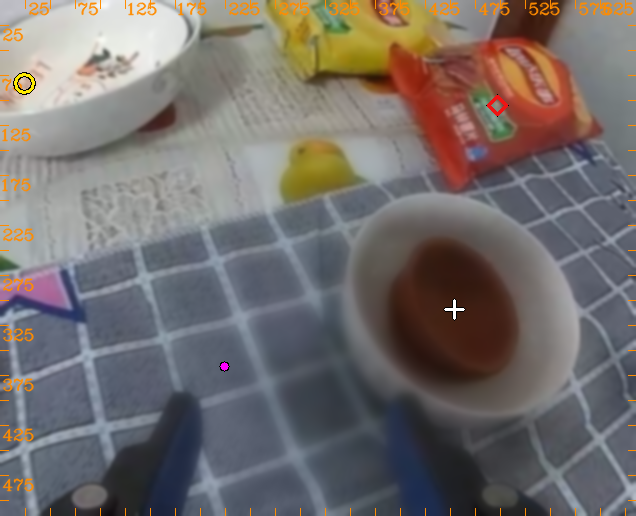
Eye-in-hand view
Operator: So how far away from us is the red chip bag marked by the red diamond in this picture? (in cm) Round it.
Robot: roughly 33 cm
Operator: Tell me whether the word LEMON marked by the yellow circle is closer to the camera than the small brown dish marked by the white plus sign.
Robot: no
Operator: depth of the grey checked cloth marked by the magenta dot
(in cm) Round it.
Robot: roughly 23 cm
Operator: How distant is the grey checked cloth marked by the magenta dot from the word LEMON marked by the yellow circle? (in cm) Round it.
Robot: roughly 30 cm
